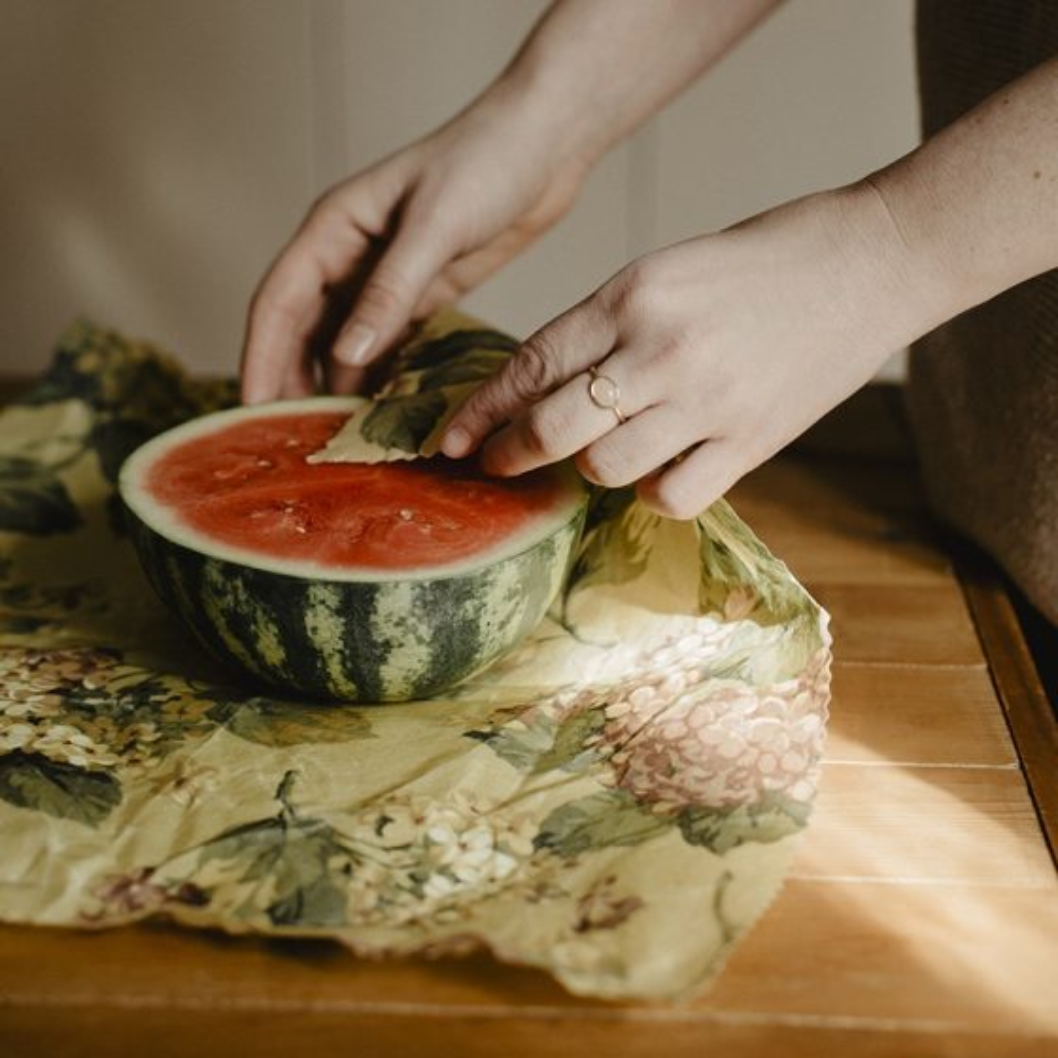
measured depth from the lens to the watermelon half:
74.2 centimeters
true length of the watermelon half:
15.2 centimeters
